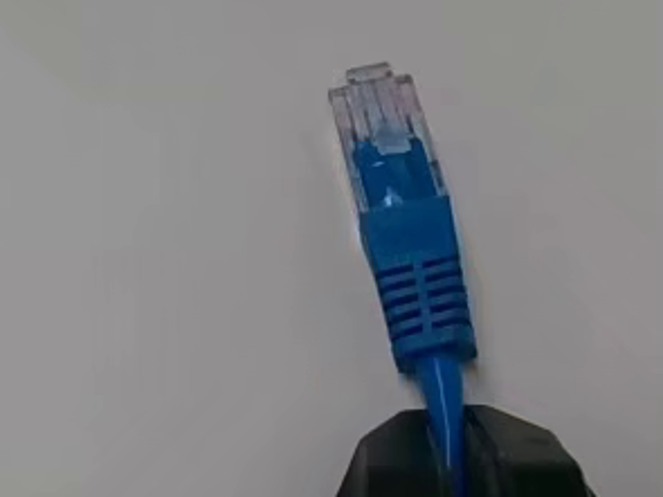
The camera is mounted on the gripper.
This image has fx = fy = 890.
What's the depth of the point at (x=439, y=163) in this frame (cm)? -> 12.3 centimetres from the camera.
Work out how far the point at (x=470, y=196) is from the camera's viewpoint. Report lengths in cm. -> The depth is 12.1 centimetres.
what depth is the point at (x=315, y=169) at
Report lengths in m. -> Maybe 0.123 metres.
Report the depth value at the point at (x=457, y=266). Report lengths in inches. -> It's 4.2 inches away.
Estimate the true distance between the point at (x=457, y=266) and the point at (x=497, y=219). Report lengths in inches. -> Looks like 0.7 inches.
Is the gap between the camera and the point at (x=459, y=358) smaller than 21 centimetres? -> Yep.
